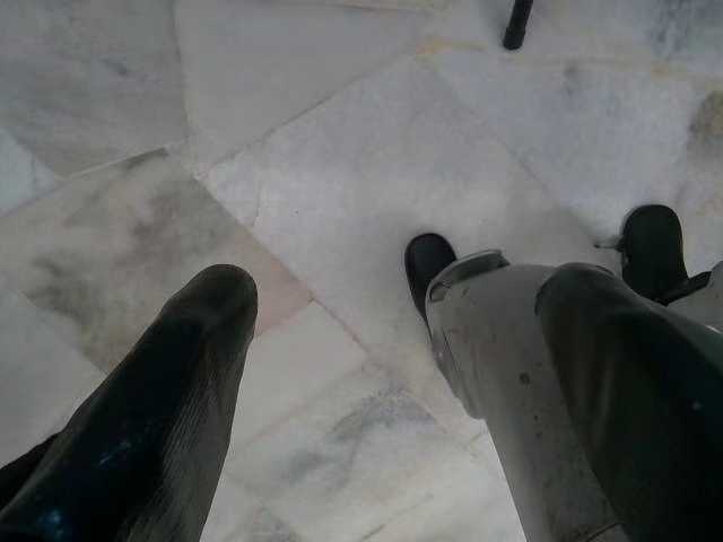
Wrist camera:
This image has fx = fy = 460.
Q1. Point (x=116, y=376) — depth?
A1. 2.4 inches, roughly.

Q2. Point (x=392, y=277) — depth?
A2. 23.8 inches, roughly.

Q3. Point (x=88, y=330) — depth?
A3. 24.3 inches, roughly.

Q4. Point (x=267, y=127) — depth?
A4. 23.0 inches, roughly.

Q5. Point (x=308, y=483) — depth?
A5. 25.4 inches, roughly.

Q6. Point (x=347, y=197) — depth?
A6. 23.4 inches, roughly.

